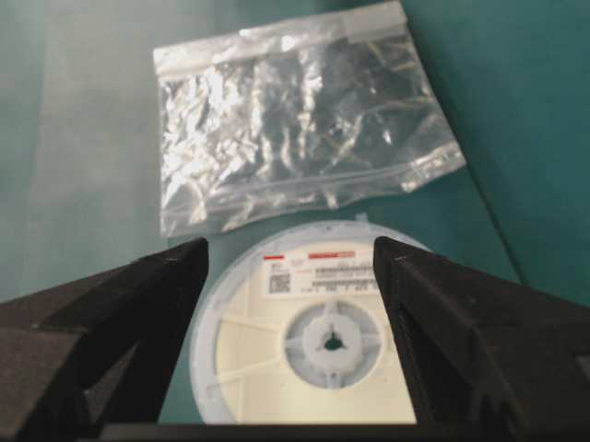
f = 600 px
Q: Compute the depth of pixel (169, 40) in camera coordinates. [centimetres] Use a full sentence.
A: The estimated depth of pixel (169, 40) from the camera is 54.4 centimetres.
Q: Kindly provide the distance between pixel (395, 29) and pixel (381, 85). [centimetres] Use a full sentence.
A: The distance separating pixel (395, 29) and pixel (381, 85) is roughly 6.4 centimetres.
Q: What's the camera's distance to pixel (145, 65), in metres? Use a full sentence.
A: Pixel (145, 65) lies at roughly 0.529 metres from the camera.
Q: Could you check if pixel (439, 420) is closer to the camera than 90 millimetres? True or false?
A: false
